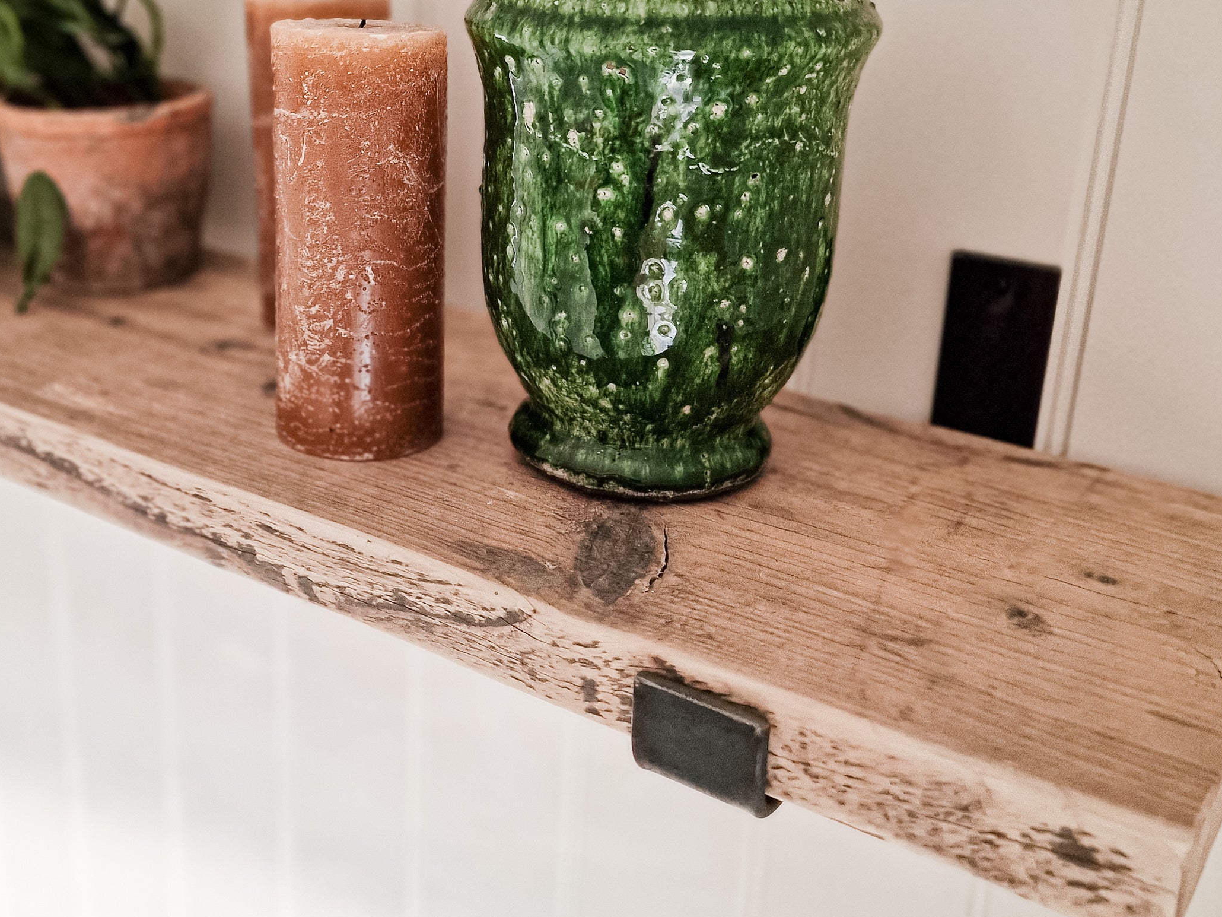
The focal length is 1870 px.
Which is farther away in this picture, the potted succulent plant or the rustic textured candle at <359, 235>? the potted succulent plant
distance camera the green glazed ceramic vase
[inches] 26.0 in
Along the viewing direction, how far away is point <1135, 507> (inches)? 28.5 in
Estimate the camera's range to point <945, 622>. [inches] 25.4 in
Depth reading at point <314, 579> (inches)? 27.7 in
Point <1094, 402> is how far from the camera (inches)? 30.1 in
